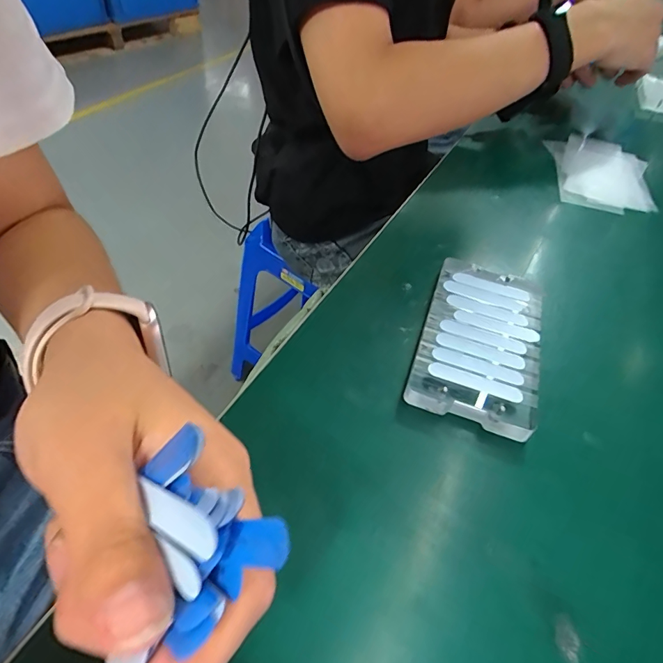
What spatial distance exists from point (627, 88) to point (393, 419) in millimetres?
558

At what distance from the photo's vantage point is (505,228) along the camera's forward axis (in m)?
0.37

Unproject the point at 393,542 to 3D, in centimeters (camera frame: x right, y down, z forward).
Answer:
(2.7, 9.1, 19.2)

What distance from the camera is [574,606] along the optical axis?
18.0 cm

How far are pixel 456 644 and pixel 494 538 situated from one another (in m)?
0.04

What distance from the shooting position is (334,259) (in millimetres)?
690

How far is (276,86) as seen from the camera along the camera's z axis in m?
0.61

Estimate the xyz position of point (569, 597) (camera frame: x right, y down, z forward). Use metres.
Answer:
(0.098, 0.110, 0.183)

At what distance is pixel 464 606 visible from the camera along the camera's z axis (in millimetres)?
176

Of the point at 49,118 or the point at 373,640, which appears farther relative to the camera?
the point at 49,118

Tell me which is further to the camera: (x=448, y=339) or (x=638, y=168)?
(x=638, y=168)

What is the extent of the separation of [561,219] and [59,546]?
1.356ft

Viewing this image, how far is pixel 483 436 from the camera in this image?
23.4 cm

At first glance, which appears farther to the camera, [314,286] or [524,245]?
[314,286]

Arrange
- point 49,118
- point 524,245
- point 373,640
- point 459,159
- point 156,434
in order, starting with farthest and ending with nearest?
point 459,159 → point 524,245 → point 49,118 → point 373,640 → point 156,434

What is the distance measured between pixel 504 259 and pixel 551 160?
0.20m

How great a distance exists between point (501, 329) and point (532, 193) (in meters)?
0.20

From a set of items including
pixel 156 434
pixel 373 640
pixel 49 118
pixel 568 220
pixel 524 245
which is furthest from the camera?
pixel 568 220

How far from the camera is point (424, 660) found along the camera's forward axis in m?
0.16

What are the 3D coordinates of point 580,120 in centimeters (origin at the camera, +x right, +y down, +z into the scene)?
(35.4, -30.0, 62.9)

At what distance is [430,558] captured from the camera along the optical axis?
0.19 m

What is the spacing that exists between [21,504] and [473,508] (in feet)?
0.93

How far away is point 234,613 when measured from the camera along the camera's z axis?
0.337 feet
